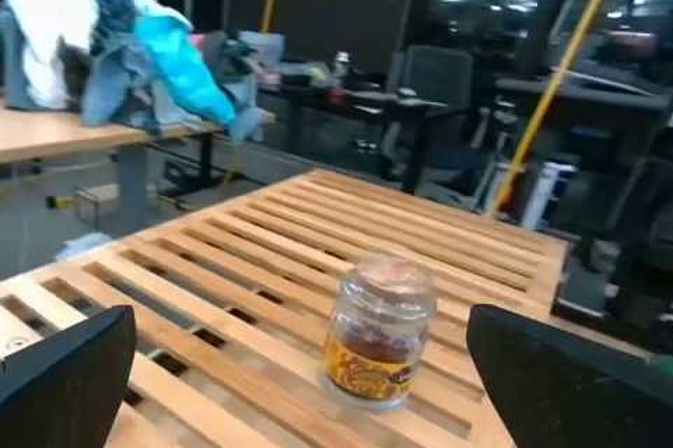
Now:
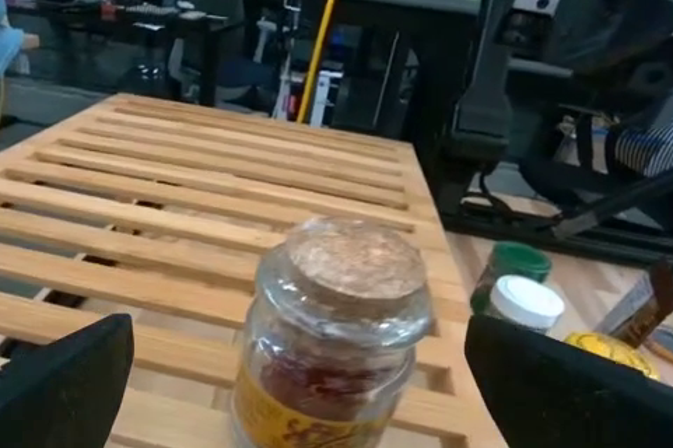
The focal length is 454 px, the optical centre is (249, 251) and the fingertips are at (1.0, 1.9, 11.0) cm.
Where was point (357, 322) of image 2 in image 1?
[389, 305]
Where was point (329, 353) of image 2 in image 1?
[371, 319]
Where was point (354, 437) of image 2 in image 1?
[376, 372]
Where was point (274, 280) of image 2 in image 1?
[352, 282]
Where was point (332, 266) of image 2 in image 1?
[376, 276]
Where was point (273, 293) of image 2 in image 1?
[349, 290]
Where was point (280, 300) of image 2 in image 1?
[352, 293]
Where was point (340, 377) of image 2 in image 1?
[378, 334]
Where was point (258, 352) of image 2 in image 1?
[337, 321]
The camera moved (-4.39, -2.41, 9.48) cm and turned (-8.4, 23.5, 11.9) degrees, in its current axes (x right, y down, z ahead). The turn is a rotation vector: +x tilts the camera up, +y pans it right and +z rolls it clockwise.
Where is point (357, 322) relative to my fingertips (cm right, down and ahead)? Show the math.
Same point in image 1: (389, 305)
Lens distortion: small
Without the rotation = (389, 305) rotated by (8.4, -23.5, -11.9) degrees = (200, 227)
Disparity in x = 200 - 357 = -157 px
Pixels from centre = 200 - 249 = -49 px
Depth = (focal length * move right - pixels from centre * move ahead) / disparity = (454 * (-4.39) - (-49) * 9.48) / (-157) = (-1993.06 - (-464.52)) / (-157) = -1528.54 / (-157) = 9.7 cm
Right of the camera = (x - centre x) * depth / focal length = (357 - 249) * 9.7 / 454 = 2.3 cm
Down from the camera = (y - centre y) * depth / focal length = (322 - 251) * 9.7 / 454 = 1.5 cm
Offset = (right, down, depth) - fingertips = (2.3, 1.5, 9.7) - (1.0, 1.9, 11.0) = (1.3, -0.4, -1.3) cm
Is that point where the fingertips would close? yes
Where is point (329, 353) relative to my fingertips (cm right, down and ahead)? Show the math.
Same point in image 1: (371, 319)
Lens distortion: small
Without the rotation = (371, 319) rotated by (8.4, -23.5, -11.9) degrees = (186, 244)
Disparity in x = 186 - 329 = -143 px
Pixels from centre = 186 - 249 = -63 px
Depth = (focal length * move right - pixels from centre * move ahead) / disparity = (454 * (-4.39) - (-63) * 9.48) / (-143) = (-1993.06 - (-597.24)) / (-143) = -1395.82 / (-143) = 9.8 cm
Right of the camera = (x - centre x) * depth / focal length = (329 - 249) * 9.8 / 454 = 1.7 cm
Down from the camera = (y - centre y) * depth / focal length = (353 - 251) * 9.8 / 454 = 2.2 cm
Offset = (right, down, depth) - fingertips = (1.7, 2.2, 9.8) - (1.0, 1.9, 11.0) = (0.7, 0.3, -1.2) cm
Is that point where the fingertips would close? yes
